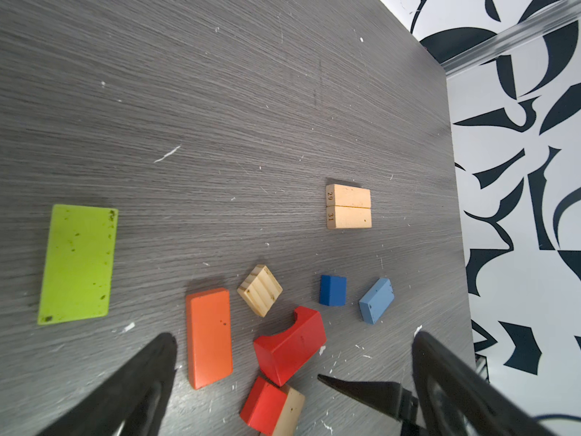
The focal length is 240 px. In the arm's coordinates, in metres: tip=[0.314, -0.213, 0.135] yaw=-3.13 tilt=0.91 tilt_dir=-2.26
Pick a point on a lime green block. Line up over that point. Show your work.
Lime green block: at (75, 297)
Going straight down, the gripper lands at: (192, 306)
Offset right in the picture ≈ -0.065 m
Offset up in the picture ≈ 0.012 m
Picture right, in the arm's axes = (cos(yaw), sin(yaw)) = (cos(-3.13), sin(-3.13)) = (-1.000, -0.012)
Picture up, in the arm's axes = (-sin(yaw), cos(yaw)) = (0.012, -1.000)
Move = offset right * picture right + offset up * picture up = -0.065 * (-1.000, -0.012) + 0.012 * (0.012, -1.000) = (0.065, -0.011) m
Goal = tip + move = (0.314, -0.213) + (0.065, -0.011) = (0.379, -0.224) m
Length of the move = sqrt(0.065^2 + (-0.011)^2) = 0.066 m
Already lined up (within 0.02 m)? 0.066 >= 0.02, so no
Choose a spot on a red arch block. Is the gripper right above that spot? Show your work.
Red arch block: at (285, 350)
Going straight down, the gripper lands at: (192, 306)
Offset right in the picture ≈ 0.076 m
Offset up in the picture ≈ -0.041 m
Picture right, in the arm's axes = (cos(yaw), sin(yaw)) = (cos(-3.13), sin(-3.13)) = (-1.000, -0.012)
Picture up, in the arm's axes = (-sin(yaw), cos(yaw)) = (0.012, -1.000)
Move = offset right * picture right + offset up * picture up = 0.076 * (-1.000, -0.012) + (-0.041) * (0.012, -1.000) = (-0.076, 0.040) m
Goal = tip + move = (0.314, -0.213) + (-0.076, 0.040) = (0.238, -0.173) m
Length of the move = sqrt((-0.076)^2 + 0.040^2) = 0.086 m
Lined up (within 0.02 m)? 0.086 >= 0.02, so no
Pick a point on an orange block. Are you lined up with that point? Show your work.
Orange block: at (210, 362)
Going straight down, the gripper lands at: (192, 306)
Offset right in the picture ≈ 0.016 m
Offset up in the picture ≈ -0.039 m
Picture right, in the arm's axes = (cos(yaw), sin(yaw)) = (cos(-3.13), sin(-3.13)) = (-1.000, -0.012)
Picture up, in the arm's axes = (-sin(yaw), cos(yaw)) = (0.012, -1.000)
Move = offset right * picture right + offset up * picture up = 0.016 * (-1.000, -0.012) + (-0.039) * (0.012, -1.000) = (-0.016, 0.039) m
Goal = tip + move = (0.314, -0.213) + (-0.016, 0.039) = (0.298, -0.174) m
Length of the move = sqrt((-0.016)^2 + 0.039^2) = 0.042 m
Lined up (within 0.02 m)? 0.042 >= 0.02, so no
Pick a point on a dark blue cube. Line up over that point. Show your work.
Dark blue cube: at (334, 285)
Going straight down, the gripper lands at: (192, 306)
Offset right in the picture ≈ 0.153 m
Offset up in the picture ≈ 0.002 m
Picture right, in the arm's axes = (cos(yaw), sin(yaw)) = (cos(-3.13), sin(-3.13)) = (-1.000, -0.012)
Picture up, in the arm's axes = (-sin(yaw), cos(yaw)) = (0.012, -1.000)
Move = offset right * picture right + offset up * picture up = 0.153 * (-1.000, -0.012) + 0.002 * (0.012, -1.000) = (-0.153, -0.004) m
Goal = tip + move = (0.314, -0.213) + (-0.153, -0.004) = (0.161, -0.217) m
Length of the move = sqrt((-0.153)^2 + (-0.004)^2) = 0.153 m
Already lined up (within 0.02 m)? 0.153 >= 0.02, so no
